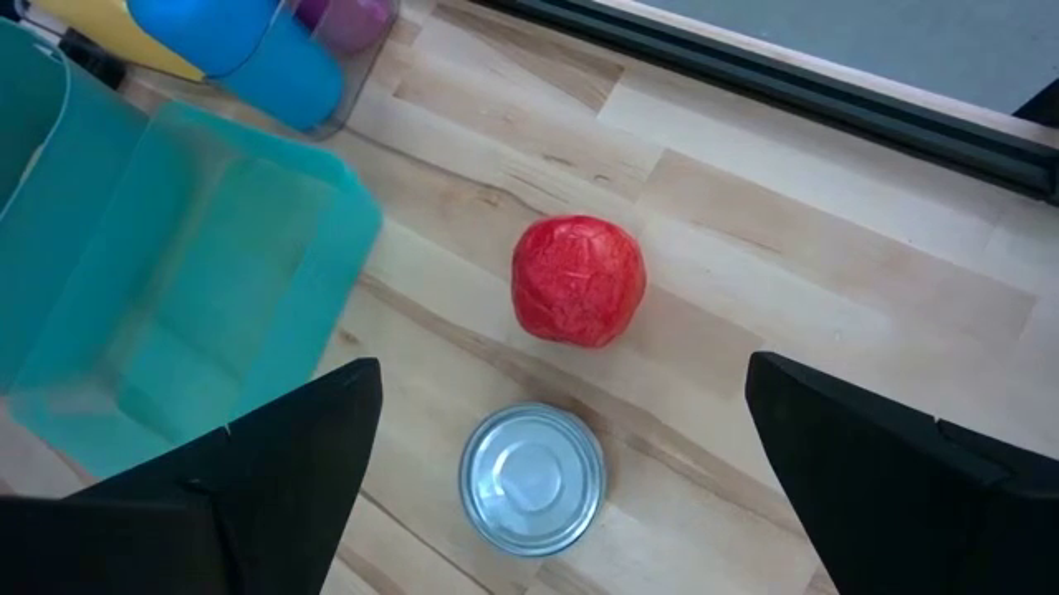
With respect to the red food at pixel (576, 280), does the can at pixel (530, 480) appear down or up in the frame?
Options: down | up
down
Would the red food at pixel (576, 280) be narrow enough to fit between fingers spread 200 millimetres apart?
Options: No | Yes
Yes
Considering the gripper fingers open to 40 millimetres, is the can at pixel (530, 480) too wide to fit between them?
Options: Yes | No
Yes
